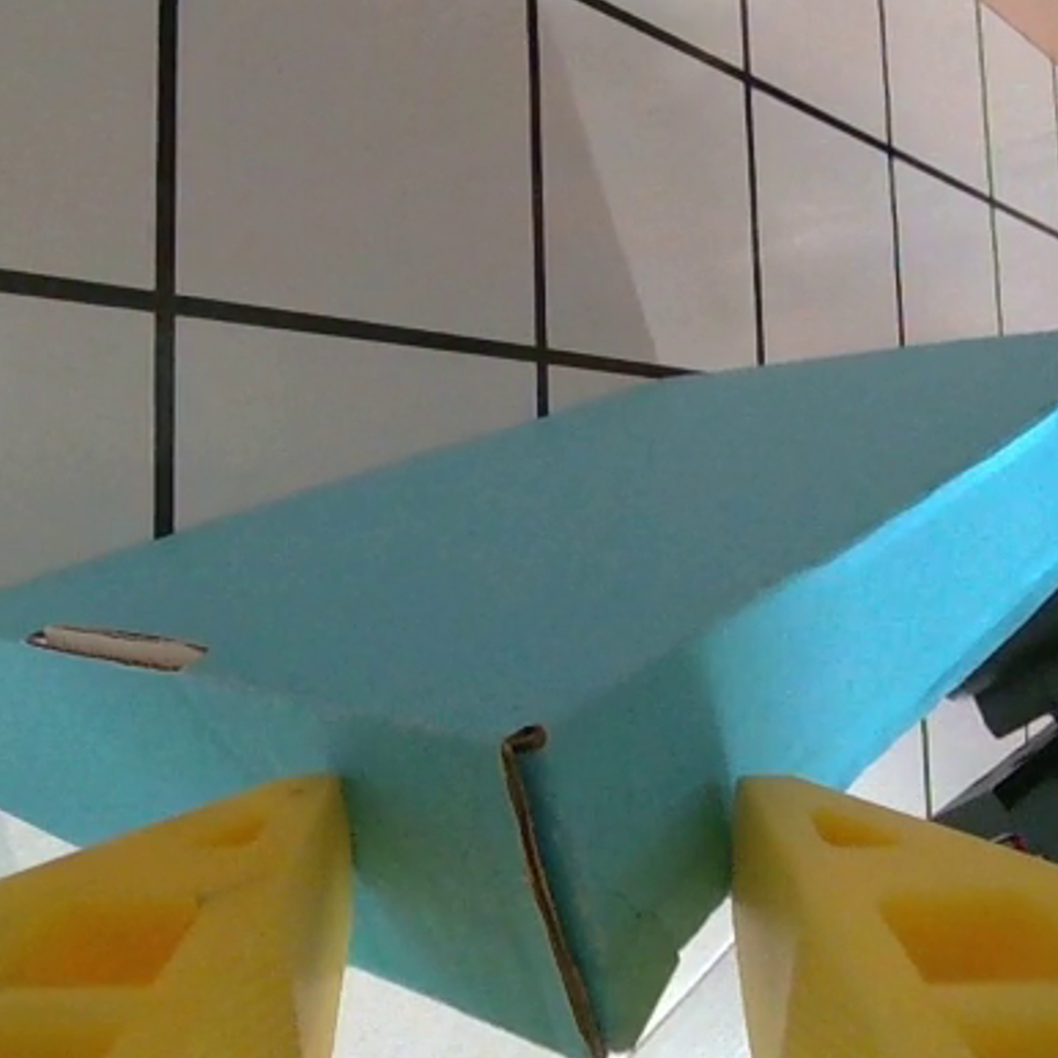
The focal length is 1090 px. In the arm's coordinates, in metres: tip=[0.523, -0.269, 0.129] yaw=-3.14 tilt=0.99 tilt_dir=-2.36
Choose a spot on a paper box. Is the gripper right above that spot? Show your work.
Paper box: at (544, 631)
Where the gripper would land: (534, 828)
Error right in the image ≈ 0.004 m
Error up in the image ≈ 0.017 m
Image right, in the arm's axes = (cos(yaw), sin(yaw)) = (cos(-3.14), sin(-3.14)) = (-1.000, -0.002)
Image up, in the arm's axes = (-sin(yaw), cos(yaw)) = (0.002, -1.000)
Move = error right · image right + error up · image up = 0.004 · (-1.000, -0.002) + 0.017 · (0.002, -1.000) = (-0.004, -0.017) m
New position = tip + move = (0.523, -0.269) + (-0.004, -0.017) = (0.519, -0.286) m
Distance to move = √((-0.004)² + (-0.017)²) = 0.017 m
Lined up (within 0.02 m)? 0.017 < 0.02, so yes
